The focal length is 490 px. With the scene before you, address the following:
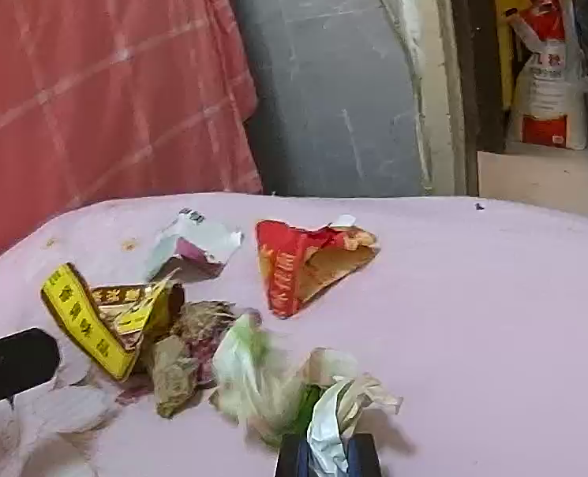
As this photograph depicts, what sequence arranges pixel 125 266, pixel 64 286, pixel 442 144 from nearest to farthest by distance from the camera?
1. pixel 64 286
2. pixel 125 266
3. pixel 442 144

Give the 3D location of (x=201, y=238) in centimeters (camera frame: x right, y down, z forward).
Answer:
(-4.9, -0.1, 25.4)

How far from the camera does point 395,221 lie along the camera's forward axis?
240 mm

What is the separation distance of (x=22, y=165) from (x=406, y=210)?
317 mm

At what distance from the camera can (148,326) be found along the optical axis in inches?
7.14

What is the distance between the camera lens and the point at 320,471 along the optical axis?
0.11 meters

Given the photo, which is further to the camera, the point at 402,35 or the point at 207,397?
the point at 402,35

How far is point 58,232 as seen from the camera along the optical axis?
0.31m

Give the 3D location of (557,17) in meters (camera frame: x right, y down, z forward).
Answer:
(0.745, -0.685, 1.170)

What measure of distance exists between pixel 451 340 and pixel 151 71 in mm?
435

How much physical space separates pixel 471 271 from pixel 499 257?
0.02 meters

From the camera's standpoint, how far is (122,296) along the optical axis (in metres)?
0.20

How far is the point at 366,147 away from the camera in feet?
2.25

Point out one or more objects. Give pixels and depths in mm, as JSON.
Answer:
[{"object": "pink floral sheet", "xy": [521, 349], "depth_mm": 148}]

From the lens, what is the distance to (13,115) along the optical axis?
0.35 meters

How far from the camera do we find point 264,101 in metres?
0.70

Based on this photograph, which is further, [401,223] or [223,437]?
[401,223]

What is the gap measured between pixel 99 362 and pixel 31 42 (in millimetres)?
317
